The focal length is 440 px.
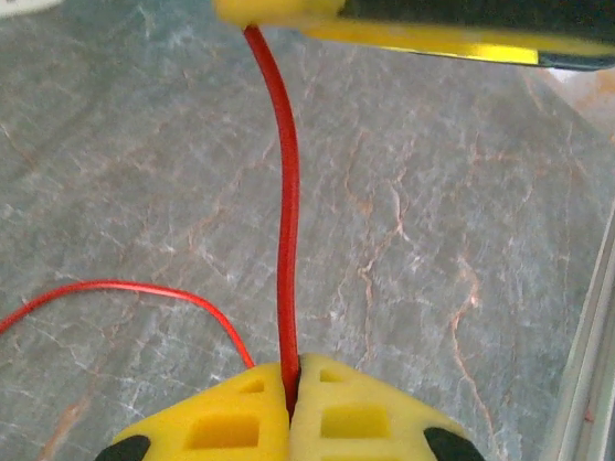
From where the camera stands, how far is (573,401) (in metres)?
0.28

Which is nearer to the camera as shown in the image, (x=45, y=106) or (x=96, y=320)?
(x=96, y=320)

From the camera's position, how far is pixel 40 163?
20.0 cm

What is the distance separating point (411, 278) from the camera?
0.27 meters

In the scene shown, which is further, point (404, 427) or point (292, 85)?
point (292, 85)

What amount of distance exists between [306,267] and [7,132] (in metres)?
0.16

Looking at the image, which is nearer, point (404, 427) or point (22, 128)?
point (404, 427)

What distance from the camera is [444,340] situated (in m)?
0.26

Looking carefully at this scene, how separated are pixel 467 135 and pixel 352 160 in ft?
0.44

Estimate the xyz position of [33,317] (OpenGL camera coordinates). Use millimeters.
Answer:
(-110, -35, -171)

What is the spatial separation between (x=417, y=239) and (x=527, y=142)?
0.20m

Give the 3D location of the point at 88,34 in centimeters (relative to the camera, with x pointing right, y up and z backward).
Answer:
(-12.9, 11.5, -24.7)

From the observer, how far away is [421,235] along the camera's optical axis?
11.38 inches

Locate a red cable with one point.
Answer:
(289, 208)

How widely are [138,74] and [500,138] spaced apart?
12.06 inches

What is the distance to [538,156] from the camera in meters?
0.41

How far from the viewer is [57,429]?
0.16 m

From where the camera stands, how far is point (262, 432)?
0.208ft
